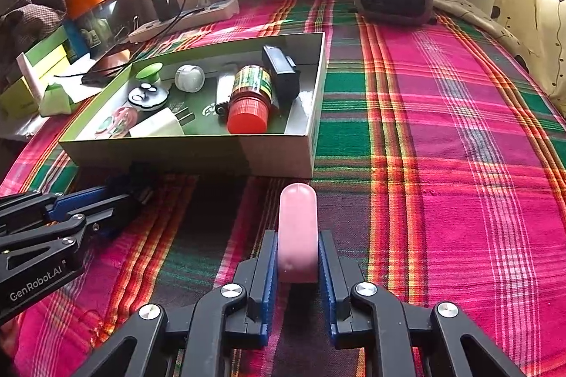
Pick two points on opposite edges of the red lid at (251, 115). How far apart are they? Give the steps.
True size ≈ 2.7 cm
Endpoints: (228, 115), (268, 115)
Size in the image = 268 - 228 = 40 px
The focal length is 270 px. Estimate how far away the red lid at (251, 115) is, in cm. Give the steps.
Distance from the camera = focal length * true size / size in the image = 270 * 2.7 / 40 = 18.2 cm
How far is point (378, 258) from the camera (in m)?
0.125
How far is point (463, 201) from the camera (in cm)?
13.7
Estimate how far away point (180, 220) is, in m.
0.156
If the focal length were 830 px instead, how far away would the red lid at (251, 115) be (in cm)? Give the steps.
Distance from the camera = focal length * true size / size in the image = 830 * 2.7 / 40 = 56.0 cm
